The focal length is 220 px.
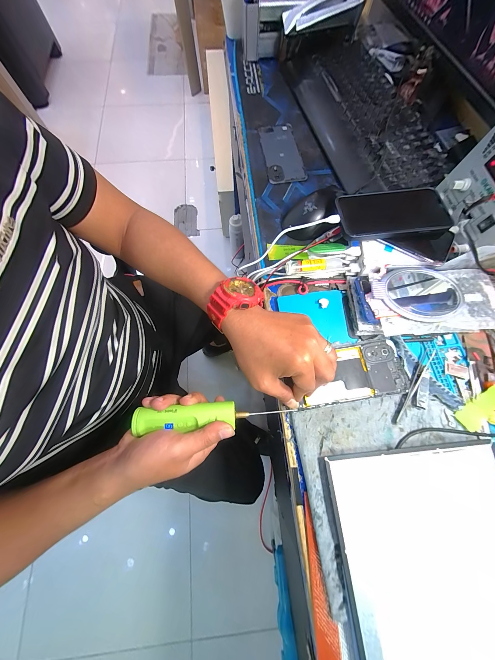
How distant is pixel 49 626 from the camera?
2.851 feet

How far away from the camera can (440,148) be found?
40.3cm

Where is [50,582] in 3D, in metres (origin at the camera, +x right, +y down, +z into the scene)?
(-0.907, 1.159, 1.018)

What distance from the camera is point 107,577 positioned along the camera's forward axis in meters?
1.015

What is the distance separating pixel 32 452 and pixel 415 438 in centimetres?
44.6

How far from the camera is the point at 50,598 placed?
3.146ft

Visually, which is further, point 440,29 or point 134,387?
point 440,29

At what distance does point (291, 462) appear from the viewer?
0.280 meters

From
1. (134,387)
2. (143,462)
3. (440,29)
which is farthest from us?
(440,29)

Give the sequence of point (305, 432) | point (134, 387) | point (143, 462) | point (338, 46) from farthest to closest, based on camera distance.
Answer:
1. point (338, 46)
2. point (134, 387)
3. point (305, 432)
4. point (143, 462)

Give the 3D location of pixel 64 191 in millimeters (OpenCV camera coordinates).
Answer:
(-201, -153, 244)

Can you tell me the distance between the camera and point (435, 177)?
0.380 meters

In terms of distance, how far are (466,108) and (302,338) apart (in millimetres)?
610

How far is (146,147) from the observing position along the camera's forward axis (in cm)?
170.0

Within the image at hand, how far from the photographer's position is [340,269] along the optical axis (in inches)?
13.63

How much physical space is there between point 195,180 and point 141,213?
5.435ft

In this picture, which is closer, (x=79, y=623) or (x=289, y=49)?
(x=289, y=49)

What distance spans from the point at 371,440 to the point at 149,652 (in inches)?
48.23

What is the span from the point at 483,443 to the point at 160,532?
4.991 ft

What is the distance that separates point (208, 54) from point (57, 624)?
10.239ft

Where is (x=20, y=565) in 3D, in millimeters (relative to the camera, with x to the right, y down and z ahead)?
(-234, 242, 228)

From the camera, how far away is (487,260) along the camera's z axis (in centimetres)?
32.2

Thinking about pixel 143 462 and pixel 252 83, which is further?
pixel 252 83
